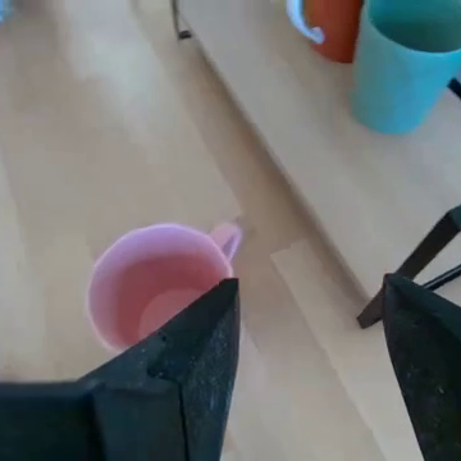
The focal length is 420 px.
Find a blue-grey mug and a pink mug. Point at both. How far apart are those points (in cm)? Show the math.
Blue-grey mug: pixel (416, 36), depth ≈ 36.6 cm
Pink mug: pixel (165, 261), depth ≈ 30.1 cm
Offset in the image plane ≈ 28.1 cm
Depth offset = 36.6 - 30.1 = 6.5 cm
Total distance = √(offset in the image plane² + depth offset²) = √(28.1² + 6.5²) = 28.8 cm
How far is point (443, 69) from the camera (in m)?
0.317
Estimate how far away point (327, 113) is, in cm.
39.6
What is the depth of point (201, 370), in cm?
6.9
